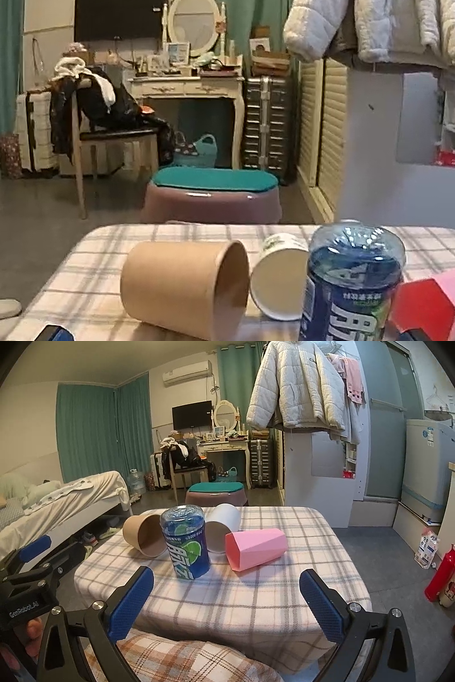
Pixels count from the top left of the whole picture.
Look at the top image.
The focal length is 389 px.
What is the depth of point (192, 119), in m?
2.648
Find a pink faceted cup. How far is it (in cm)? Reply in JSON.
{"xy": [437, 304], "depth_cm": 28.2}
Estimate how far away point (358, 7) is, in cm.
97.1
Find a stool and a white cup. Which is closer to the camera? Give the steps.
Stool: at (212, 195), depth ≈ 87.0 cm
White cup: at (278, 283), depth ≈ 34.4 cm
Compare the depths: 34.4 < 87.0
Closer to the camera: white cup
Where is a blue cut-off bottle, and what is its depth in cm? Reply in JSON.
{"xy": [348, 304], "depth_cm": 24.6}
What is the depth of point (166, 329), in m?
0.313
